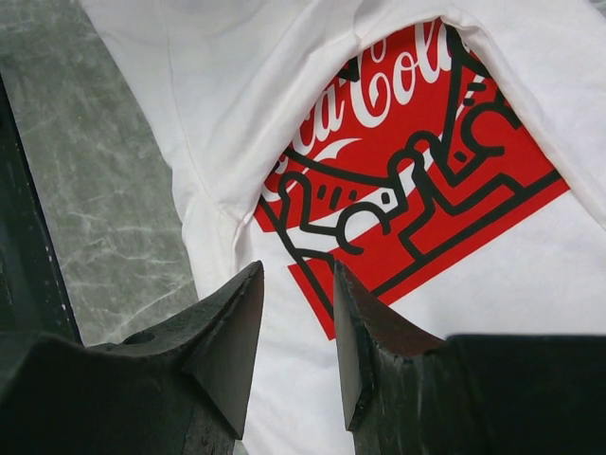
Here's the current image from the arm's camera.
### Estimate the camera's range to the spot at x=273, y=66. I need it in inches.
That's 11.8 inches.

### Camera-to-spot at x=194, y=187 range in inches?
12.4 inches from the camera.

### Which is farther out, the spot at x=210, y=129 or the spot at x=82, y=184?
My answer is the spot at x=82, y=184.

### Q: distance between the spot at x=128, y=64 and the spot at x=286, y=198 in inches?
Around 8.0 inches, point to point.

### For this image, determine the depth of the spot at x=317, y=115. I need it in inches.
Roughly 12.0 inches from the viewpoint.

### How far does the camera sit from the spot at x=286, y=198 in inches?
I'd estimate 12.2 inches.

